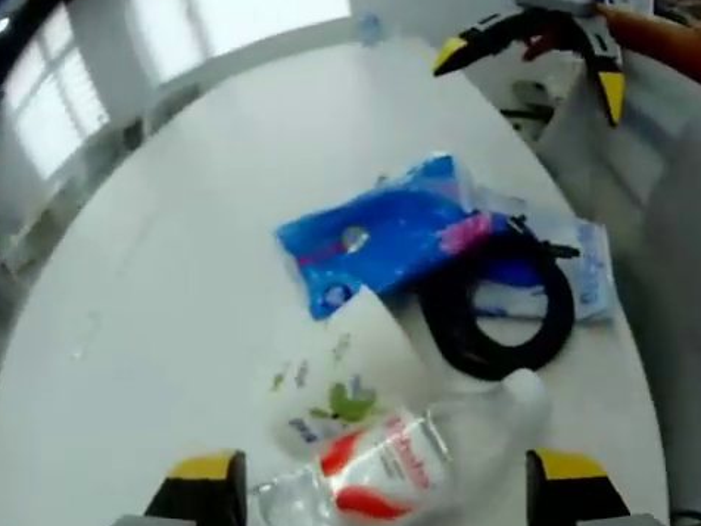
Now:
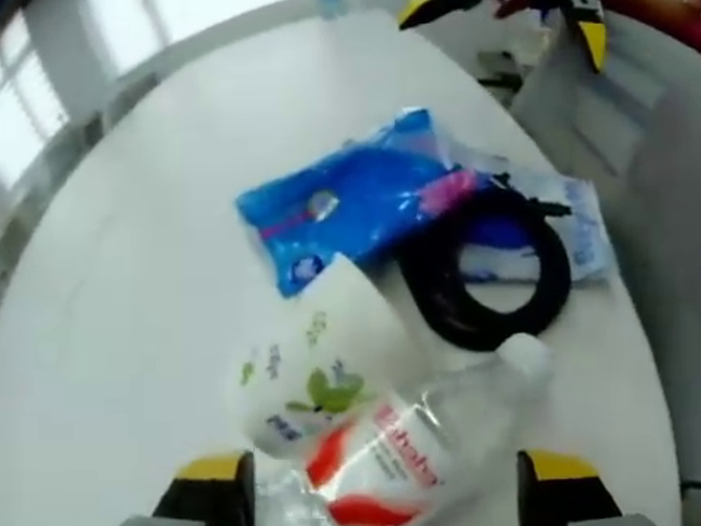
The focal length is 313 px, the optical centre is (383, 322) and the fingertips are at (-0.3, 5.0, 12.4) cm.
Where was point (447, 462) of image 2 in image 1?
[440, 469]
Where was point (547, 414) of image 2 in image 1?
[543, 440]
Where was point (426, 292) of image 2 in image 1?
[440, 323]
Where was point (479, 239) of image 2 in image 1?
[493, 277]
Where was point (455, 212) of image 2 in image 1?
[471, 253]
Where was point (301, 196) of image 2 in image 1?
[335, 230]
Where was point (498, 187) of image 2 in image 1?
[514, 230]
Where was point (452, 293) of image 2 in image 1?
[465, 326]
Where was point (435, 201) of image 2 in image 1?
[453, 242]
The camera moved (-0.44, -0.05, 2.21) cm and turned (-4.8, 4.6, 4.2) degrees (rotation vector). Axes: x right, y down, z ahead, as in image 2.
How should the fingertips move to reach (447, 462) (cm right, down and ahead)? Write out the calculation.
Same point in image 1: (440, 469)
Lens distortion: too large to triangulate
Estimated depth ≈ 10.5 cm
Right of the camera ≈ 2.3 cm
Down from the camera ≈ 5.1 cm
Offset = (right, down, depth) - fingertips = (2.3, 5.1, 10.5) - (-0.3, 5.0, 12.4) = (2.6, 0.1, -1.9) cm
Between the fingers? maybe
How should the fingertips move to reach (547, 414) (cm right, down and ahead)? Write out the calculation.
Same point in image 1: (543, 440)
Lens distortion: too large to triangulate
Estimated depth ≈ 15.0 cm
Right of the camera ≈ 9.0 cm
Down from the camera ≈ 5.1 cm
Offset = (right, down, depth) - fingertips = (9.0, 5.1, 15.0) - (-0.3, 5.0, 12.4) = (9.3, 0.1, 2.6) cm
Between the fingers? no
